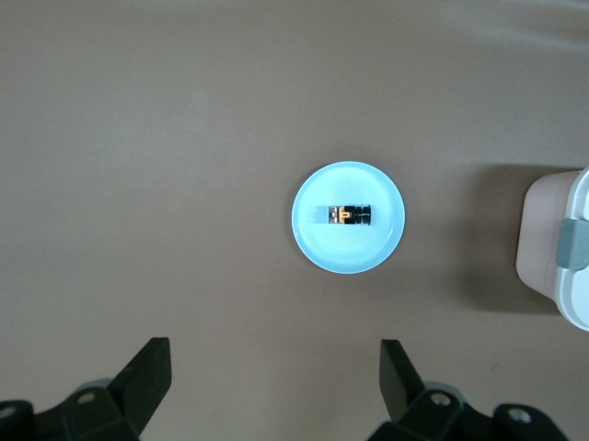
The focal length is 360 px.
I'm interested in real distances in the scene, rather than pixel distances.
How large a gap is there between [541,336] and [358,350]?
0.332 metres

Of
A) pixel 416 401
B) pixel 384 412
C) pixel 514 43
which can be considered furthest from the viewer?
pixel 384 412

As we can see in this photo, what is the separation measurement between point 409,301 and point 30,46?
2.473 ft

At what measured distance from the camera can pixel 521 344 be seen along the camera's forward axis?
2.095 ft

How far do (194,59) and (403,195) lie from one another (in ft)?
1.344

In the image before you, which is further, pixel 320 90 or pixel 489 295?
pixel 489 295

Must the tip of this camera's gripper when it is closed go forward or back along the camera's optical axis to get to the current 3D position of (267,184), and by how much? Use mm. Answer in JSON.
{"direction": "forward", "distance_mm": 434}

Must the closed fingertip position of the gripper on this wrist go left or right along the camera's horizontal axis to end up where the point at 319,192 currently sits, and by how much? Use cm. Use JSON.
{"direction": "right", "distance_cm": 4.8}

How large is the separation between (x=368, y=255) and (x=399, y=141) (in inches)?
7.80

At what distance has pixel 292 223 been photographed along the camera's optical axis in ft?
1.940

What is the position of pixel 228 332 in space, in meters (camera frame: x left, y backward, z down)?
(0.121, -0.628, 0.190)

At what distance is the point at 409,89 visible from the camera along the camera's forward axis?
58.3 cm

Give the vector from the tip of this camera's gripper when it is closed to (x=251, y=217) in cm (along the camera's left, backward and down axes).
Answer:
(6.7, -44.0, -7.4)

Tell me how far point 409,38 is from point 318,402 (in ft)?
2.124

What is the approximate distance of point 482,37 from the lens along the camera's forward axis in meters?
0.575

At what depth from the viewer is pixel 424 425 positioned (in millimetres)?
91

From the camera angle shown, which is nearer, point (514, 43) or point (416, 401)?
point (416, 401)

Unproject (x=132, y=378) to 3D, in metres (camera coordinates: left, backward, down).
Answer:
(0.055, -0.117, 0.051)

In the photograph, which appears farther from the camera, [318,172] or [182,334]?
[182,334]

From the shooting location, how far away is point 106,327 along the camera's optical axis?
623 mm

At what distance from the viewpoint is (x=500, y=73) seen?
58.2cm

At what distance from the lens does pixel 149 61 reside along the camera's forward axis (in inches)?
22.49

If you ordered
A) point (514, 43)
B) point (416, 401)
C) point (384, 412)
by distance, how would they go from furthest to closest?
point (384, 412)
point (514, 43)
point (416, 401)

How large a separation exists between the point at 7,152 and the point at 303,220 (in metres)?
0.501

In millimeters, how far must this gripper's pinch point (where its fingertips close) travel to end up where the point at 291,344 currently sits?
491

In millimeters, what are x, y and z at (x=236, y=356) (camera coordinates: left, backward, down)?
(109, -633, 236)

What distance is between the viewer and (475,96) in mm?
586
